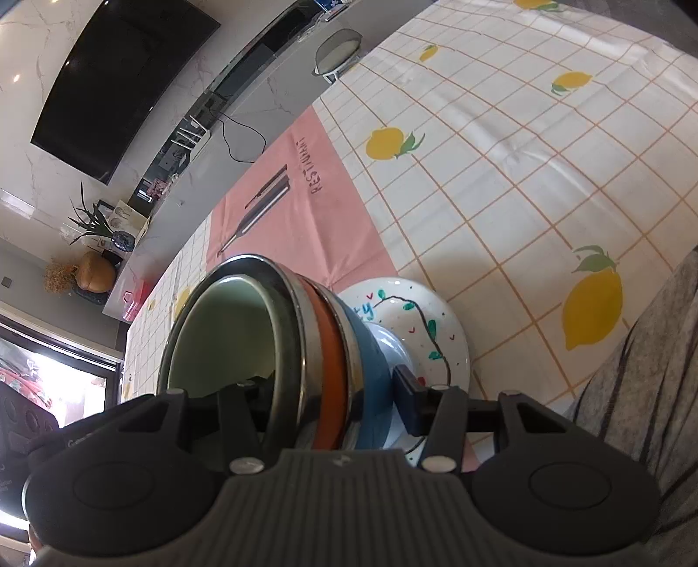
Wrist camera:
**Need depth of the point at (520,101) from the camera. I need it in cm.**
Depth: 23.3 cm.

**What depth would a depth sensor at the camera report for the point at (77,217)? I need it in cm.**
That's 168.7 cm.

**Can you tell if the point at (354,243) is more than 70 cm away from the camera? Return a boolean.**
False

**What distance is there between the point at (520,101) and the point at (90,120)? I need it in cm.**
Looks like 206.1 cm.

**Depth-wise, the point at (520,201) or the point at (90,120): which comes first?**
It looks like the point at (520,201) is nearer.

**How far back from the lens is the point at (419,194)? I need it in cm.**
It's 27.5 cm away.

